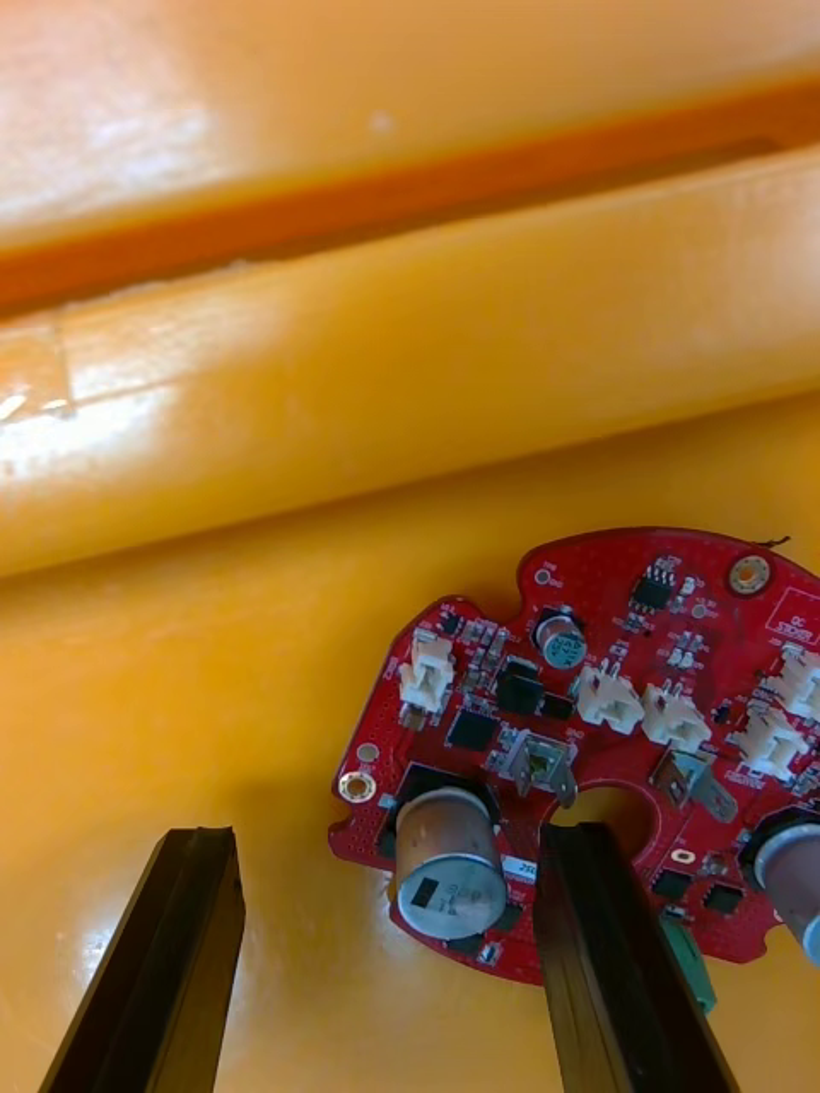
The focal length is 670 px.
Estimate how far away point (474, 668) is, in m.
0.10
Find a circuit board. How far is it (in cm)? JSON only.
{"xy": [704, 646], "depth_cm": 10.3}
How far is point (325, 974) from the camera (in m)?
0.12
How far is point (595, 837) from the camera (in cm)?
9.7
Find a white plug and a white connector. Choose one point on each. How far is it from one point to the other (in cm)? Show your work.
White plug: at (427, 673), depth ≈ 9.8 cm
White connector: at (598, 695), depth ≈ 9.7 cm
Gap across the image ≈ 2.5 cm
Depth gap = 9.8 − 9.7 = 0.1 cm
Straight-line distance = √(gap across the image² + depth gap²) = √(2.5² + 0.1²) = 2.5 cm
